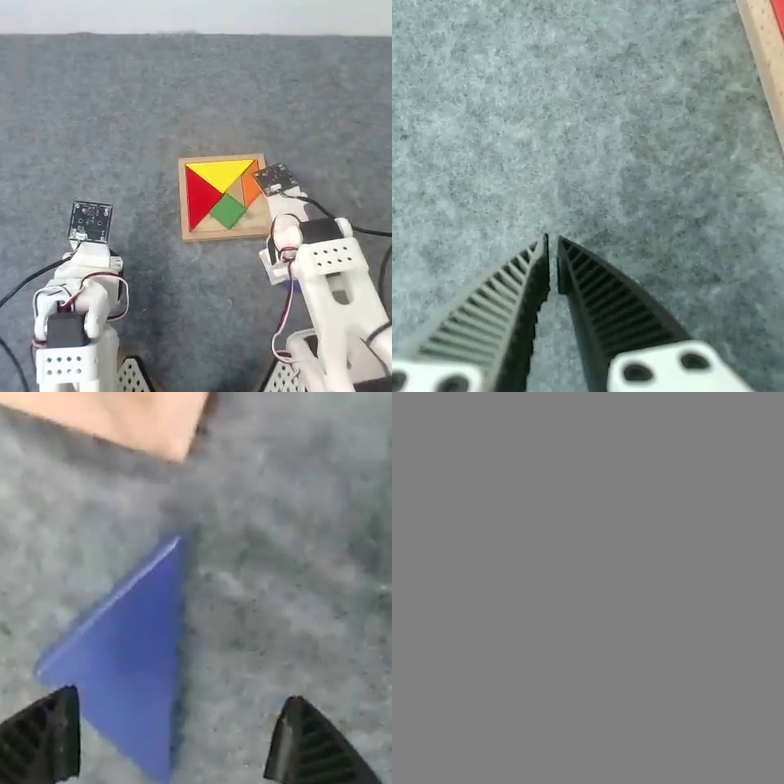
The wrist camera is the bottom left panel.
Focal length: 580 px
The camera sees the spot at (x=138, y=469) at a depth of 13.4 cm.
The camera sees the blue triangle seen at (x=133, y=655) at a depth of 14.4 cm.
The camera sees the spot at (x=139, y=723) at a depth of 15.0 cm.
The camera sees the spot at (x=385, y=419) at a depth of 13.9 cm.
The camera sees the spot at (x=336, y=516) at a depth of 14.4 cm.
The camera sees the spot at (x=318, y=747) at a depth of 11.0 cm.
